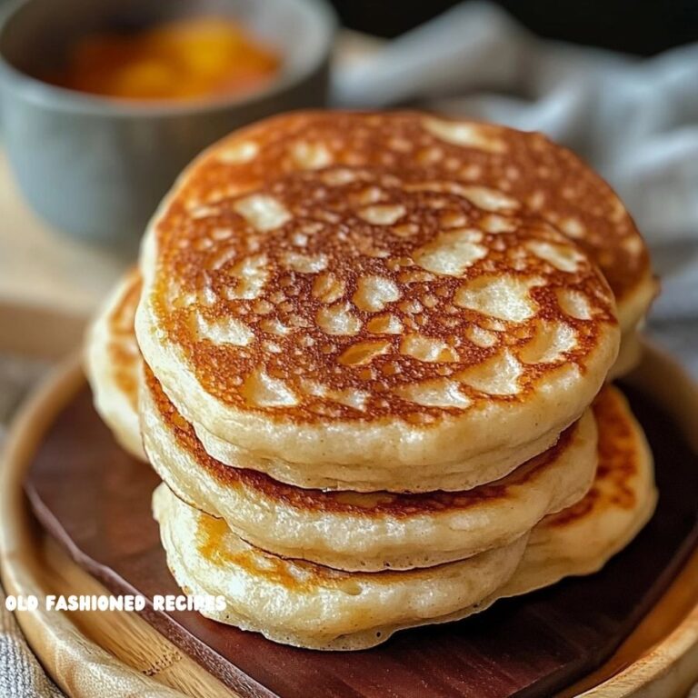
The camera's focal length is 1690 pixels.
The estimate for the length of the orange jam in bowl at (171, 63) is 3 inches.
Of the stack of pancakes at (383, 371) and the orange jam in bowl at (171, 63), the one with the larger depth is the orange jam in bowl.
The breadth of the stack of pancakes at (383, 371) is about 4 inches.
